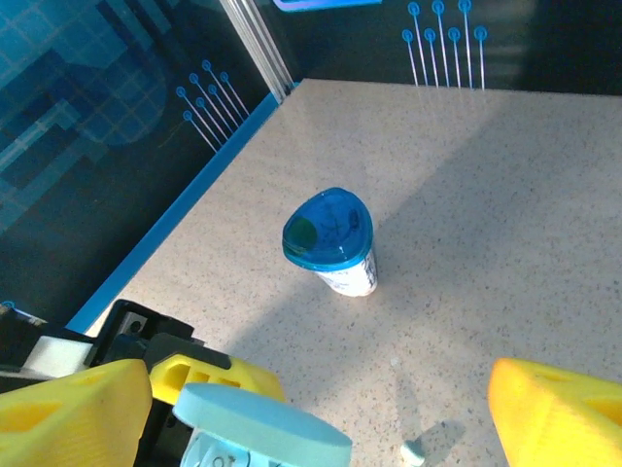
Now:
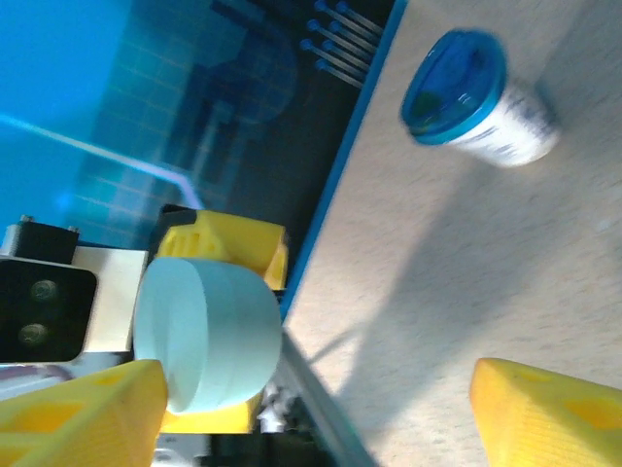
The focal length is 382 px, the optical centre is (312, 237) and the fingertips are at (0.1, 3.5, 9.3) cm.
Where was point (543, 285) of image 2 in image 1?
[348, 397]
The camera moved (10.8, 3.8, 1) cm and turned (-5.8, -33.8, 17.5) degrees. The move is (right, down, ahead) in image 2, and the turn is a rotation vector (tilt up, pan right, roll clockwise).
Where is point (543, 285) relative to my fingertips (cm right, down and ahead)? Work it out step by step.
In image 1: (348, 397)
Lens distortion: small
With the camera's turn undone = (348, 397) rotated by (5.8, 33.8, -17.5) degrees = (674, 332)
Disparity in x = 674 − 543 = 131 px
Pixels from centre = 674 − 312 = 362 px
Depth = (focal length × move right − pixels from centre × move ahead) ÷ disparity = (382 × 10.8 − 362 × 1) ÷ 131 = (4125.6 − 362) ÷ 131 = 3763.6 ÷ 131 = 28.7 cm
Right of the camera ≈ 17.6 cm
Down from the camera ≈ 3.7 cm
Offset = (right, down, depth) − fingertips = (17.6, 3.7, 28.7) − (0.1, 3.5, 9.3) = (17.5, 0.2, 19.4) cm
If I closed now, would that point be between the fingertips? no
